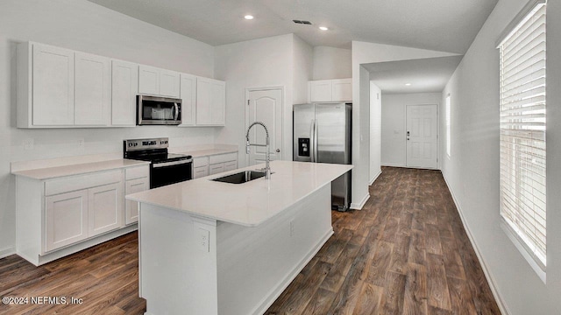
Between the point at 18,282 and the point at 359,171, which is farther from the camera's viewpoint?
the point at 359,171

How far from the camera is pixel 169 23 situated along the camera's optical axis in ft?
14.6

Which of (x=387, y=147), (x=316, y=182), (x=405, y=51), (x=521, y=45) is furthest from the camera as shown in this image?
(x=387, y=147)

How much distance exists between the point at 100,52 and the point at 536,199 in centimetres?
458

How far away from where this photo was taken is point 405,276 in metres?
2.71

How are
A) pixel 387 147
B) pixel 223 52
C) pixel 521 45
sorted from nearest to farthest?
pixel 521 45, pixel 223 52, pixel 387 147

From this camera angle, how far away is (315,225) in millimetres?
3215

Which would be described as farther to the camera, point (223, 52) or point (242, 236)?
point (223, 52)

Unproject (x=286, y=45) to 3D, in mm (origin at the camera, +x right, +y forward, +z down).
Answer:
(95, 5035, -1871)

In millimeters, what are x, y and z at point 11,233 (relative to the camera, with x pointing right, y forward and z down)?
(-2819, 3156, 796)

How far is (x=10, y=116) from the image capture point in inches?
122

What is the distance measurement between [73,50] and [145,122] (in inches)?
45.0

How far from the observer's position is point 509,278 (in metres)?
2.03

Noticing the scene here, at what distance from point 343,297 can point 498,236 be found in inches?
51.4

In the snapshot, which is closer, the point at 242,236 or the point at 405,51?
the point at 242,236

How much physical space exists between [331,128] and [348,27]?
1.50 m

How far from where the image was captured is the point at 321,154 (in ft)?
16.2

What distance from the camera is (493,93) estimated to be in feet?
8.30

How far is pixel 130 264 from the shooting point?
9.57 feet

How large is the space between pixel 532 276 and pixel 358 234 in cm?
219

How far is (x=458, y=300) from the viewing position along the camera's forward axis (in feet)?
7.63

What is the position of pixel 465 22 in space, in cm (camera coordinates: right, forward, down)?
(177, 289, -130)

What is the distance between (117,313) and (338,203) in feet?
11.4
